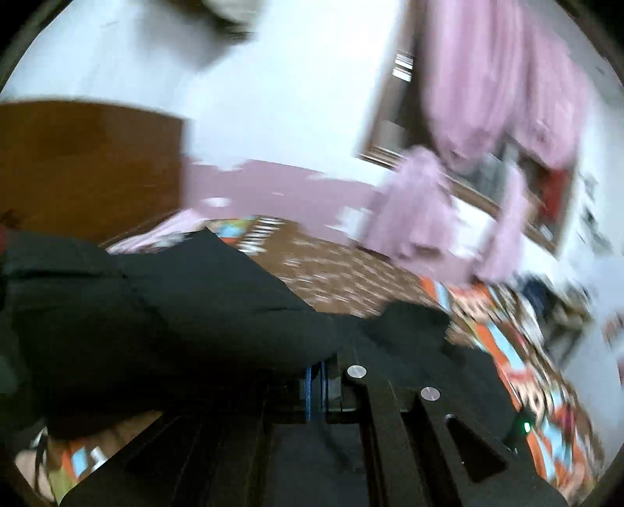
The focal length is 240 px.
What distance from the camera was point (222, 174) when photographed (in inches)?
43.57

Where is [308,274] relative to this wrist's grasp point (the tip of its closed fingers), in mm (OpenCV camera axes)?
(-16, 4, 631)

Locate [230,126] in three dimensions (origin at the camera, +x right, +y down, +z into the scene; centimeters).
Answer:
(-41.5, -67.9, 100.4)

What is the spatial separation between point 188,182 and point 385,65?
1.202m

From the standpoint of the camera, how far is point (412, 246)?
1.084m

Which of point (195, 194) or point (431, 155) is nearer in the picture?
point (431, 155)

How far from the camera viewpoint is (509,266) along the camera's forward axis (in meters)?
1.115

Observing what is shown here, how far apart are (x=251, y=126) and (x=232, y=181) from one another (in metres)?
0.299

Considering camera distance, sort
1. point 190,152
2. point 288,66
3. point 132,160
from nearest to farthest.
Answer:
point 132,160 → point 288,66 → point 190,152

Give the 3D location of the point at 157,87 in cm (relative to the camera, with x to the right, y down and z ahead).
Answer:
(-61.0, -68.2, 58.8)

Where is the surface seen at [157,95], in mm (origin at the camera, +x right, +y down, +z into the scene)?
(-617, -659, 613)

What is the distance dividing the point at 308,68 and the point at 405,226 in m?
0.926

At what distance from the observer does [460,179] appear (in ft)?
3.561

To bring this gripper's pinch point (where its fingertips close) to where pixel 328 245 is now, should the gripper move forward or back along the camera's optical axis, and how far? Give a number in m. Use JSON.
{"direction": "forward", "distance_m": 0.858}

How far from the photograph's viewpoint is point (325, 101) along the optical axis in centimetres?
95.0

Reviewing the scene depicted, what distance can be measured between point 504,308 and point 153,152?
1.793 meters

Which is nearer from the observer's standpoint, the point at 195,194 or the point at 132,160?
the point at 132,160

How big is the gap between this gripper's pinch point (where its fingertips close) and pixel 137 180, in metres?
0.880

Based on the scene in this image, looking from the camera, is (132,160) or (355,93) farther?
(355,93)

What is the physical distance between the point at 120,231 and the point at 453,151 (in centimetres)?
150.1

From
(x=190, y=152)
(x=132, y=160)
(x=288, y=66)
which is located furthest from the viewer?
(x=190, y=152)

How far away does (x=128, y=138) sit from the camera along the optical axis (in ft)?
1.711

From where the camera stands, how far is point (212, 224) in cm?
90.8

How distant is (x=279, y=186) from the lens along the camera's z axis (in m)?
1.125

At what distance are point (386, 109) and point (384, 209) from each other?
51.3cm

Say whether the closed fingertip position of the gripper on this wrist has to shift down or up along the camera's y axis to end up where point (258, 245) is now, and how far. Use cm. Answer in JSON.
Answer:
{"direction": "up", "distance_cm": 9.4}

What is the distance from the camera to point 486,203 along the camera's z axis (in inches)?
42.51
